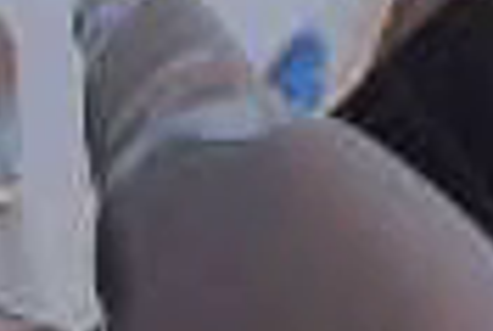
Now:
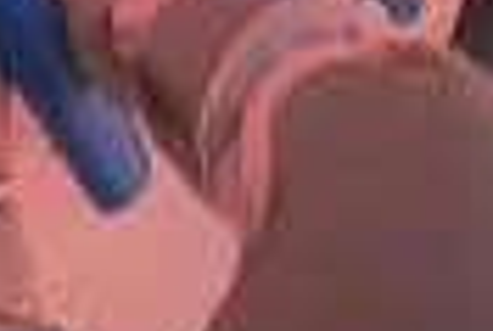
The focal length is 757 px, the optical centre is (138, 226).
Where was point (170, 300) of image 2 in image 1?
out of view
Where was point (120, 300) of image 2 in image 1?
out of view
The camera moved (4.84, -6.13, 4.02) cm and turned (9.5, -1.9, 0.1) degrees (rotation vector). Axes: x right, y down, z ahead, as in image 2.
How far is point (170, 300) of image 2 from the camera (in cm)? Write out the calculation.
In image 1: out of view, so can't triangulate
Estimated depth ≈ 27.4 cm
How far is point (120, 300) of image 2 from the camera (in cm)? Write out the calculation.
In image 1: out of view, so can't triangulate
Estimated depth ≈ 24.7 cm
